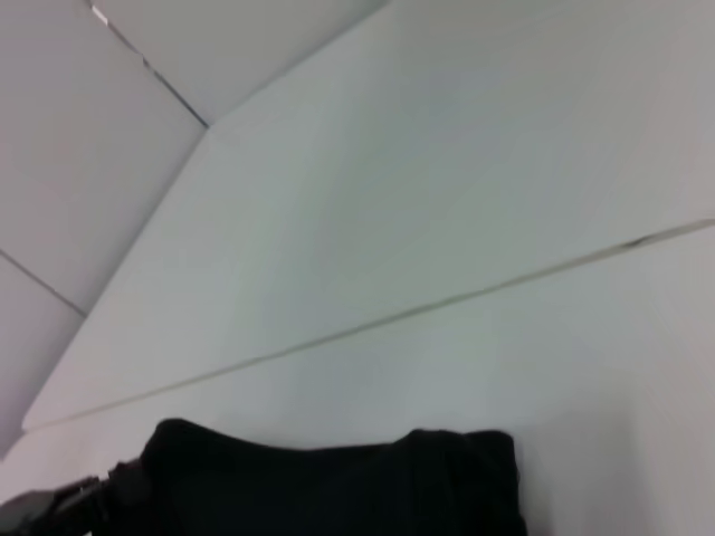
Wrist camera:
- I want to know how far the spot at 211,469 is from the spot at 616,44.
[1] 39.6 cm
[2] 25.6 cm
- 1
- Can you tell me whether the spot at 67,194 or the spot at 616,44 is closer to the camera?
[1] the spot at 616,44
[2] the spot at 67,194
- 1
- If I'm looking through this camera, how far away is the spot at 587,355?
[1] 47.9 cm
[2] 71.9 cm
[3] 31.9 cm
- 3
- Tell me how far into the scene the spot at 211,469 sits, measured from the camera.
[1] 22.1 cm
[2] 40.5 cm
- 2
